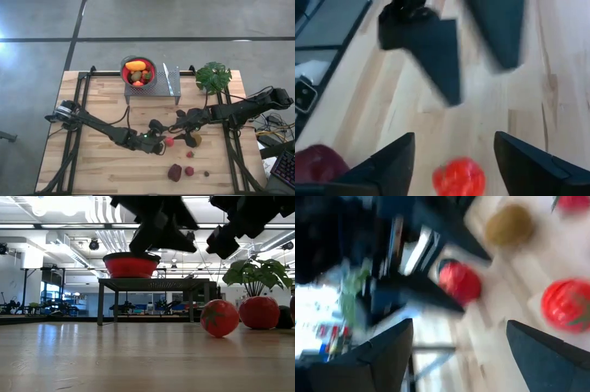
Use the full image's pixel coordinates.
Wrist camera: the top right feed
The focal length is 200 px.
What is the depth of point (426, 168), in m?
0.25
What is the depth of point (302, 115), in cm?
32.7
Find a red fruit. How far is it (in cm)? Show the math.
Location: (458, 182)
Edge pixels: (437, 195), (482, 170)
Span in the image = √((482 - 437)² + (195 - 170)²) = 51 px
Real span ≈ 5.1 cm
Depth = focal length × real span / span in the image = 200 × 5.1 / 51 = 20.0 cm
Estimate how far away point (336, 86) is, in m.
0.36
